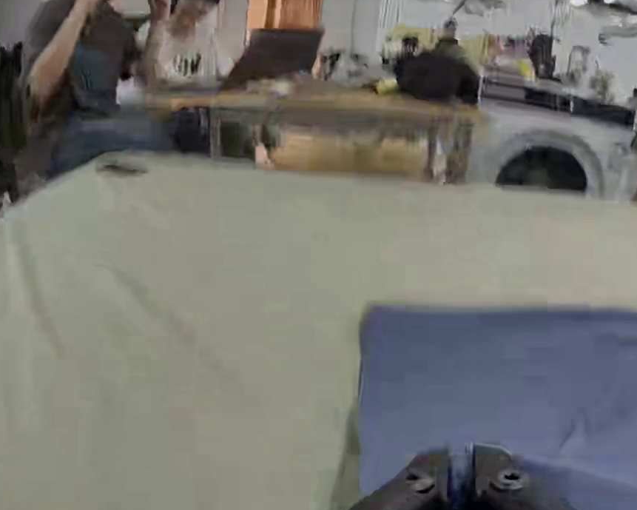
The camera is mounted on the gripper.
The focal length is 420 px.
[request] Which is more close to camera, the surface at [373, 176] or the surface at [214, 124]? Answer in JSON.
[reply] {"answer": "surface at [373, 176]"}
[request] Which is more close to camera, the surface at [200, 478] or the surface at [232, 314]? Answer in JSON.
[reply] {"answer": "surface at [200, 478]"}
[request] Which is more close to camera, the surface at [628, 382] or the surface at [173, 57]? Answer in JSON.
[reply] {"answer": "surface at [628, 382]"}
[request] What's the range from the camera to the surface at [366, 240] in millimetres? Answer in JSON.
[reply] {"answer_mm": 695}
[request] how far is it the surface at [232, 314] to the surface at [373, 176]
In millimetres, please. Answer in JSON.
[reply] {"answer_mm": 672}
[request] How much is the distance from the surface at [173, 57] to the surface at [628, 382] in millimetres? Answer in JSON.
[reply] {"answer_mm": 1905}
